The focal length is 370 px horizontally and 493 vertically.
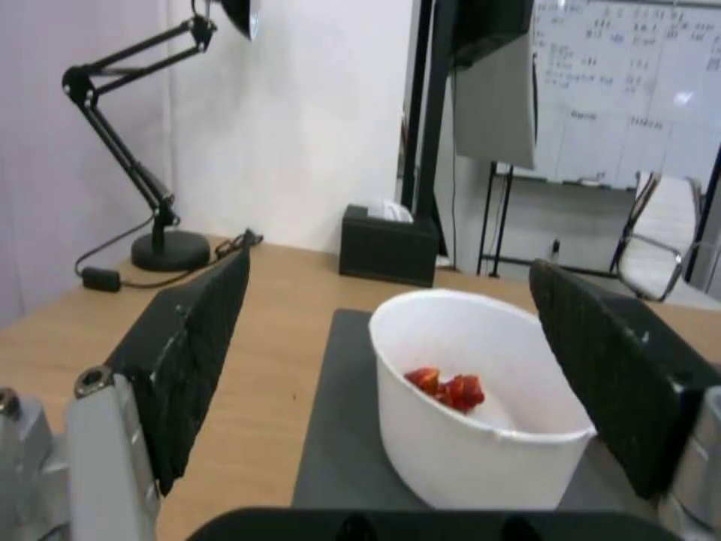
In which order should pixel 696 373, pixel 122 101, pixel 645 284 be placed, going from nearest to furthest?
pixel 696 373
pixel 122 101
pixel 645 284

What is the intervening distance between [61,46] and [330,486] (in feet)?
3.118

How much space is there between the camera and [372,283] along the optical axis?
756mm

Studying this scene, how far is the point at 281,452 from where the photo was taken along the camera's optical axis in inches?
14.52

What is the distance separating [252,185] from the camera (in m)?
0.877

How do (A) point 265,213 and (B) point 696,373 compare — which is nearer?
(B) point 696,373

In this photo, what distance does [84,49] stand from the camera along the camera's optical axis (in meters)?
0.804

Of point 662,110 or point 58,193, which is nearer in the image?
point 58,193

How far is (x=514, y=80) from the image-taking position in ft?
5.462

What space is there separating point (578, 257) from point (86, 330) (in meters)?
3.476

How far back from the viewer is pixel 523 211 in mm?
3070

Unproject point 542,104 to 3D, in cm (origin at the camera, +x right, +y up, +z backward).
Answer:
(135.8, 93.4, -270.1)

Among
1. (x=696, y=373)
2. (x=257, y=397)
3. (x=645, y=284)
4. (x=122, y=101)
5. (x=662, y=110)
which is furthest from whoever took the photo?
(x=662, y=110)

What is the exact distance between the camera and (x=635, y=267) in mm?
2185

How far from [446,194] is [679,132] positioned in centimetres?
174.3

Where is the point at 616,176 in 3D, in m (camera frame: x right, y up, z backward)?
(1.979, 0.550, -2.794)

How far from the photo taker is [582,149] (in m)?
2.761

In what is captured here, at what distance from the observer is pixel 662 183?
2.307 m

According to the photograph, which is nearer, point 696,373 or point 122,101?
point 696,373

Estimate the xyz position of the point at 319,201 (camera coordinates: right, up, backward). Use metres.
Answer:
(-0.098, 0.124, -0.871)

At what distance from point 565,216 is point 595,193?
267 mm

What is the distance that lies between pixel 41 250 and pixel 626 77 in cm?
339.1

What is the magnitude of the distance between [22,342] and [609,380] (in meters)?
0.622
